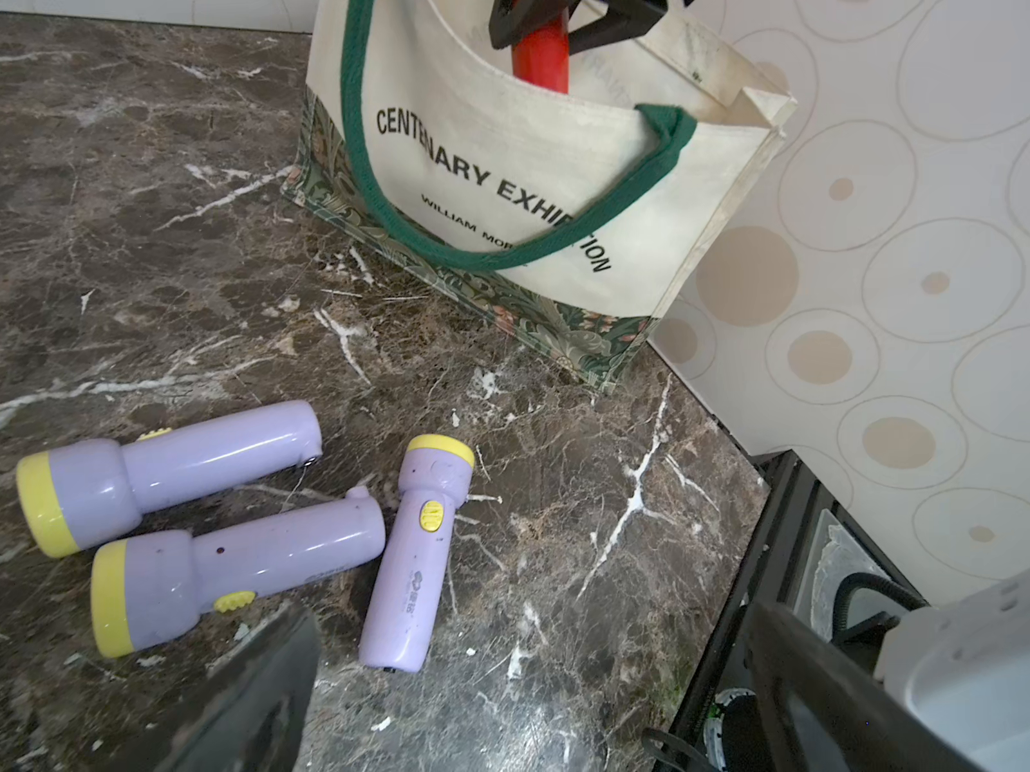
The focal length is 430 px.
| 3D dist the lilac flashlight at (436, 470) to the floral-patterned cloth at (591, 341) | 0.191 m |
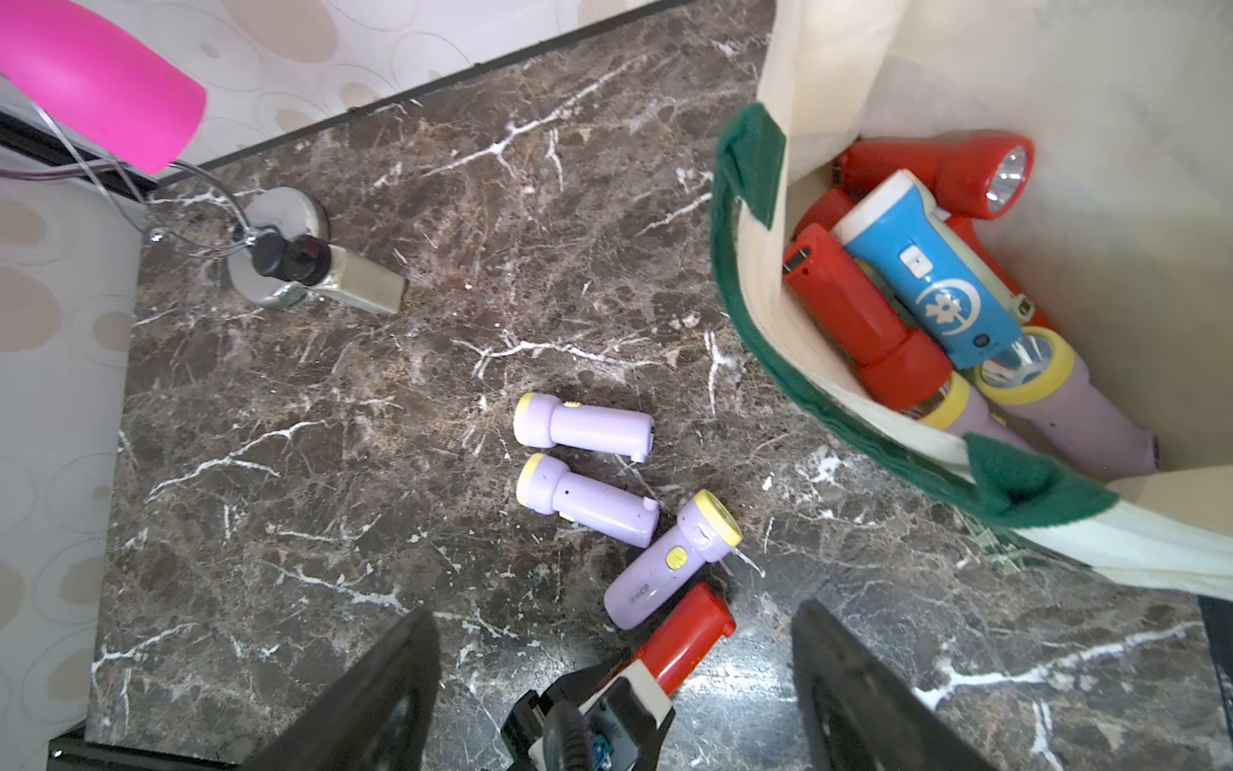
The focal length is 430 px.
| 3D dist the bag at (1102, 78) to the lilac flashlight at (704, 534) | 0.329 m |
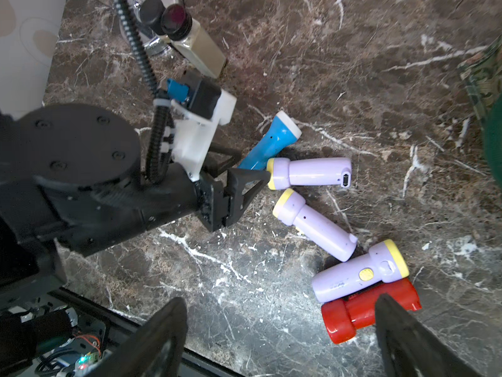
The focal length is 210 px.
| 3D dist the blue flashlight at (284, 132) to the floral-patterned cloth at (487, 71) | 0.271 m |
